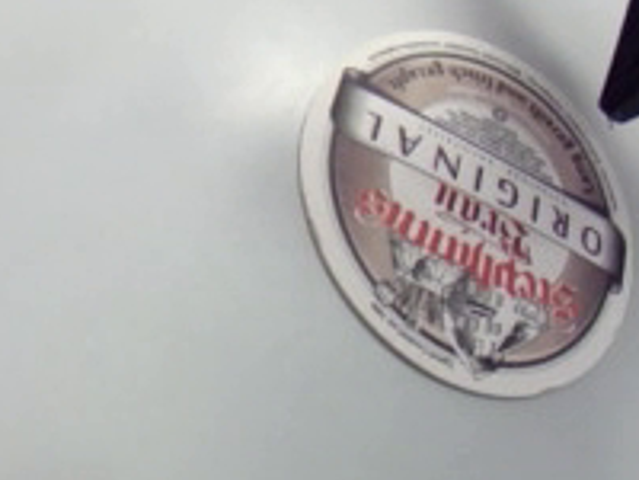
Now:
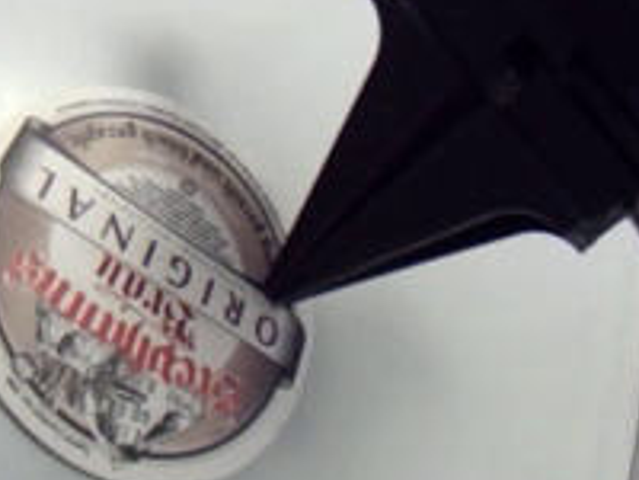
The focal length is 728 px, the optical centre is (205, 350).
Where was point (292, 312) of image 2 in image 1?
[611, 221]
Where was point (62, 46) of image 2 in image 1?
[358, 0]
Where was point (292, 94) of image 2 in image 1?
[571, 14]
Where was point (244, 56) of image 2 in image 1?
out of view
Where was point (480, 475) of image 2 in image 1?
out of view
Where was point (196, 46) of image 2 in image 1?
out of view
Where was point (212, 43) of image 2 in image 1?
out of view
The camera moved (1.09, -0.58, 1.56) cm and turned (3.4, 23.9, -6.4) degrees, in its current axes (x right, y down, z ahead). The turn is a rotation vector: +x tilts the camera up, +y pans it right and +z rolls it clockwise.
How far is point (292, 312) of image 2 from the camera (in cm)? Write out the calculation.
Same point in image 1: (611, 221)
Lens distortion: too large to triangulate
Depth by eye ≈ 20.1 cm
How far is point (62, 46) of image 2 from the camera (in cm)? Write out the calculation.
Same point in image 1: (358, 0)
Lens distortion: too large to triangulate
Depth by eye ≈ 17.4 cm
